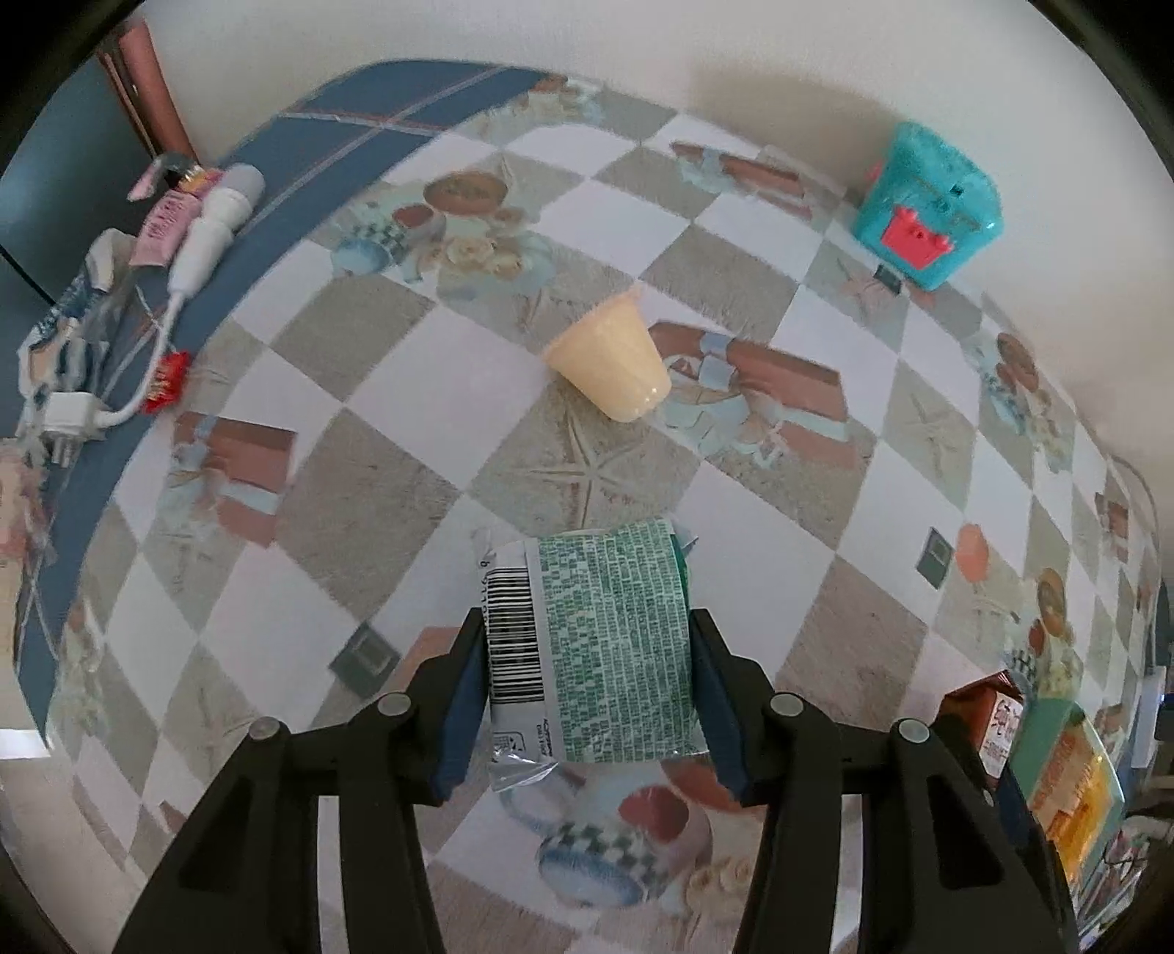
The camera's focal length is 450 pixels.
For a two-finger grasp, how wide is the green packet at (x=585, y=614) (inches)? Digits only. -> 1.9
So how far away from us is the green packet at (x=585, y=614) in this picture (inches)? Digits only. -> 4.1
